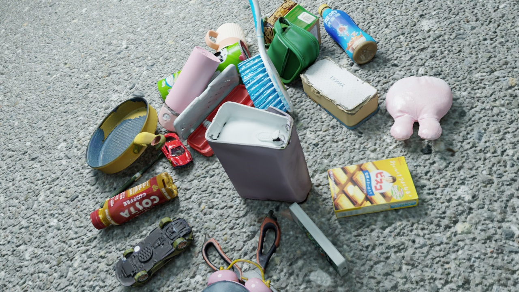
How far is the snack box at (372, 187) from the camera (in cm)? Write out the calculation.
Edges: (331, 195), (413, 181)
Physical size parallel to the image plane ~ 14.8 cm
Size in pixels = sqrt((413 - 331)**2 + (195 - 181)**2) = 83 px
Focal length ~ 370 px
Distance = focal length * physical size / size in pixels = 370 * 14.8 / 83 = 66.0 cm
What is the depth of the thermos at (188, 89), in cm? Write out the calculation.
Edges: (209, 52), (165, 129)
Physical size parallel to the image plane ~ 20.3 cm
Size in pixels = sqrt((209 - 165)**2 + (129 - 52)**2) = 89 px
Distance = focal length * physical size / size in pixels = 370 * 20.3 / 89 = 84.4 cm
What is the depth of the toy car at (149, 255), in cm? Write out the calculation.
Edges: (119, 281), (187, 222)
Physical size parallel to the image plane ~ 16.8 cm
Size in pixels = sqrt((187 - 119)**2 + (281 - 222)**2) = 90 px
Distance = focal length * physical size / size in pixels = 370 * 16.8 / 90 = 69.1 cm
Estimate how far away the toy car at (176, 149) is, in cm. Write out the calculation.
Edges: (164, 134), (185, 165)
Physical size parallel to the image plane ~ 8.3 cm
Size in pixels = sqrt((185 - 164)**2 + (165 - 134)**2) = 37 px
Distance = focal length * physical size / size in pixels = 370 * 8.3 / 37 = 83.0 cm
